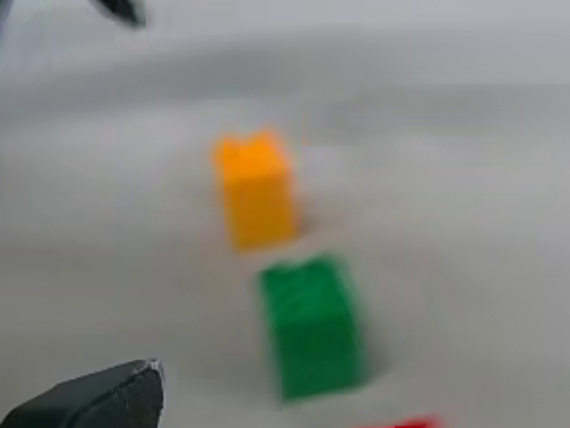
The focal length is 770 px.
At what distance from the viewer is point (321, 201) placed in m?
0.347

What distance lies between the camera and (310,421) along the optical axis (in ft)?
0.783

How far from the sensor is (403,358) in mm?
258

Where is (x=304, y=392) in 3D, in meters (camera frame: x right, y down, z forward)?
(0.006, 0.058, 0.246)

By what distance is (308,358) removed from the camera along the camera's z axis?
0.240 m

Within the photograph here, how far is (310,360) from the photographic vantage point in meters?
0.240

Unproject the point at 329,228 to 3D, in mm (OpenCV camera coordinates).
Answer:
(19, 7, 329)

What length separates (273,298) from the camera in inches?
9.58

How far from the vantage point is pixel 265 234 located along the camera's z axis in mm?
321

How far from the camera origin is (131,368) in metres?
0.094

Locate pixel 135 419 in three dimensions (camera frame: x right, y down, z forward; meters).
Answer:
(-0.018, 0.024, 0.091)

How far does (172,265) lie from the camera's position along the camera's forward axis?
1.040 feet
